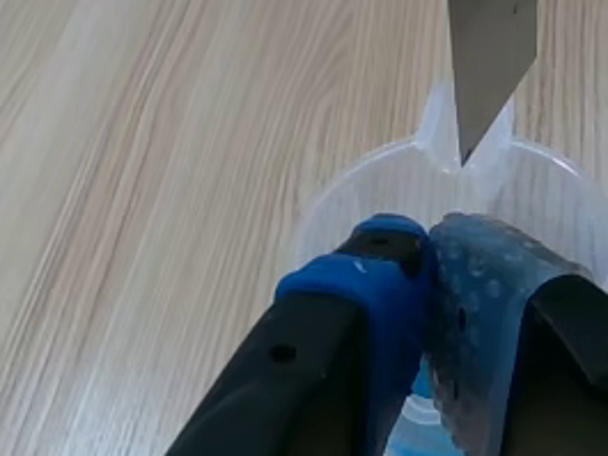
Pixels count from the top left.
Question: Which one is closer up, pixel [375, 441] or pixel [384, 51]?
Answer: pixel [375, 441]

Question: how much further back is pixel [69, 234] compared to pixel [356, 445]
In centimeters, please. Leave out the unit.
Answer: 31.1

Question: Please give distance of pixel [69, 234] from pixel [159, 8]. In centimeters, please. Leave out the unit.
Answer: 17.0

